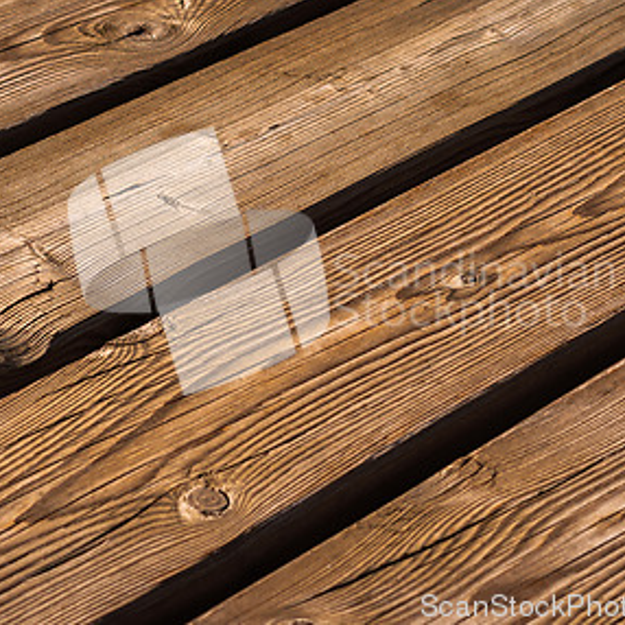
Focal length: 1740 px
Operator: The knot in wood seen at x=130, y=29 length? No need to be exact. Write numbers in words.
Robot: four centimetres
